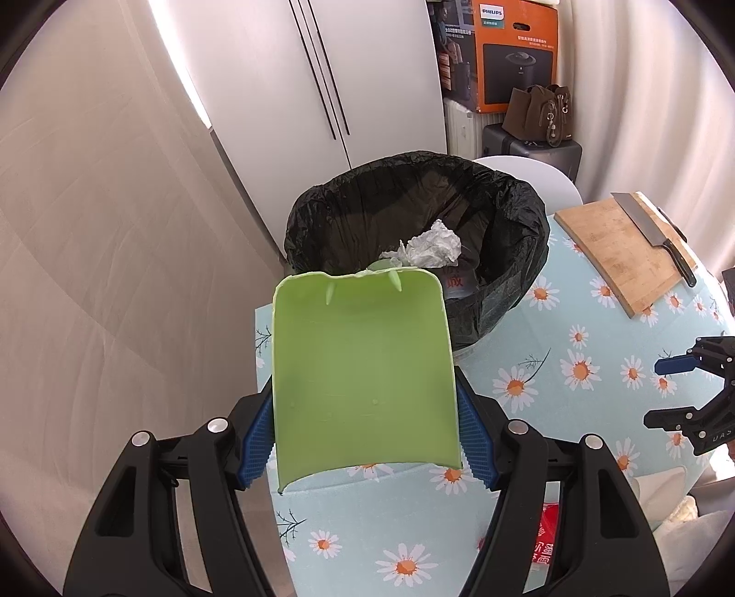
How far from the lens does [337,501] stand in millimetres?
277

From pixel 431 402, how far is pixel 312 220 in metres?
0.260

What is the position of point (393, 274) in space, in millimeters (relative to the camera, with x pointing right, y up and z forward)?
(10, 10, 114)

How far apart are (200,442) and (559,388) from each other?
1.261ft

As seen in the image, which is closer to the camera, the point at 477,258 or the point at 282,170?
the point at 477,258

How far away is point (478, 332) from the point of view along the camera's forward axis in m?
0.234

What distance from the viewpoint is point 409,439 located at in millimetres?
97

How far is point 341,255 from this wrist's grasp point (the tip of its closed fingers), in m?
0.270

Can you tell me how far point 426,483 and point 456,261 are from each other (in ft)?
0.868

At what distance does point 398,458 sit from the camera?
9.5cm

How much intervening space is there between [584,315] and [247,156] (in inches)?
51.02

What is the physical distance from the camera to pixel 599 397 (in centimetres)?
26.8

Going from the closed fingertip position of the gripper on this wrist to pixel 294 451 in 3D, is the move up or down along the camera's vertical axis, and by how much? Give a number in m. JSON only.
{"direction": "down", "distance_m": 0.020}

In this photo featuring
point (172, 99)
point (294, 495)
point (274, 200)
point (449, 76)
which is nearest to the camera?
point (294, 495)

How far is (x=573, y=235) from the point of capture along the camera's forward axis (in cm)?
41.4

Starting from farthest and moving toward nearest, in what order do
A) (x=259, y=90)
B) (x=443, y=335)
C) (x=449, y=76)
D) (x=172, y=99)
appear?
(x=449, y=76), (x=259, y=90), (x=172, y=99), (x=443, y=335)

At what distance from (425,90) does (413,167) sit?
1.019 m

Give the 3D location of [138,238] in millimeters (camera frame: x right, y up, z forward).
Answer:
(-471, 124, 433)

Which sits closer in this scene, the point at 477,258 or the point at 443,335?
the point at 443,335

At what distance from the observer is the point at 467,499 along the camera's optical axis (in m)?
0.249

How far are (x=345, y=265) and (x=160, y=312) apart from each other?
40.4 centimetres

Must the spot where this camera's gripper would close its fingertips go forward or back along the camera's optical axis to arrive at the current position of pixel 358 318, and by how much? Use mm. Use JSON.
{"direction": "back", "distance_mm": 18}

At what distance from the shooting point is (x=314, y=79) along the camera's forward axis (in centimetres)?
86.6

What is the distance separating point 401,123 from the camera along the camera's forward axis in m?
1.107

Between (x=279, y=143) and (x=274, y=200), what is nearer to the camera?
(x=279, y=143)

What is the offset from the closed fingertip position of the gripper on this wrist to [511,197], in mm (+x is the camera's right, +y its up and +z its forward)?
(140, 133, 108)

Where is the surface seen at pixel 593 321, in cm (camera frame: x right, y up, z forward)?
(34.3, -3.5, 32.8)
